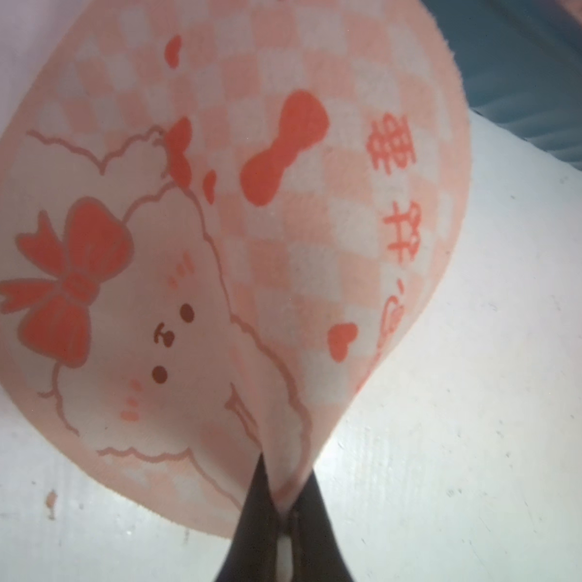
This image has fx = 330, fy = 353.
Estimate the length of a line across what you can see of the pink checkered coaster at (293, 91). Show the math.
Real span ≈ 14.2 cm
Opposite edges: (32, 87), (400, 336)
Span in pixels = √((400 − 32)² + (336 − 87)²) = 444 px
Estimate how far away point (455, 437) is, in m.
0.20
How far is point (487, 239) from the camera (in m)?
0.20
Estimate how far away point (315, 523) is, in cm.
6.7
